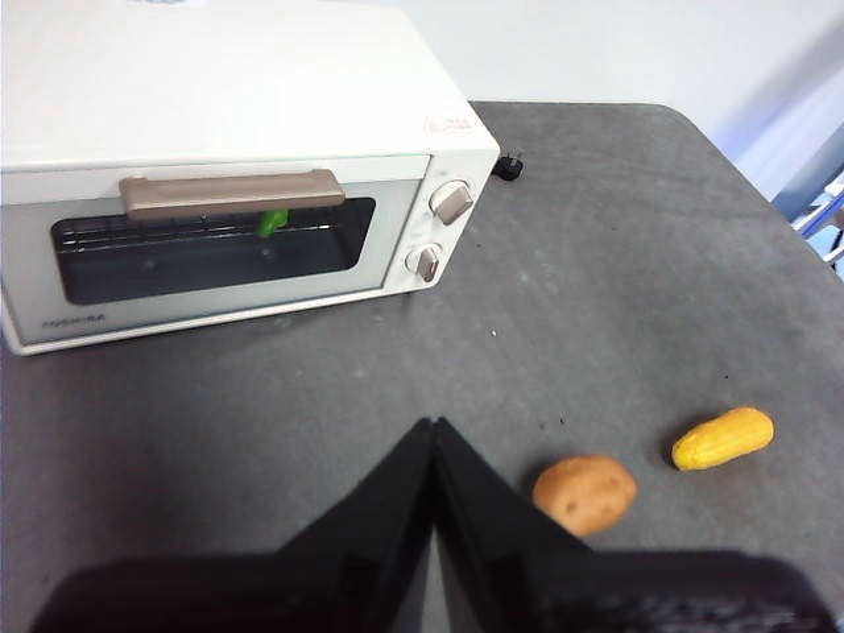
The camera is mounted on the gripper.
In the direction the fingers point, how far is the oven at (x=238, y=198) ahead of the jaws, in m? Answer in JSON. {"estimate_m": 0.257}
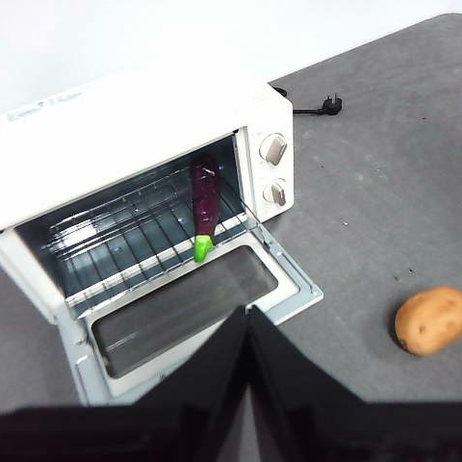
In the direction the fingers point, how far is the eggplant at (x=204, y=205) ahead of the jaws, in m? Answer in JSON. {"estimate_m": 0.402}
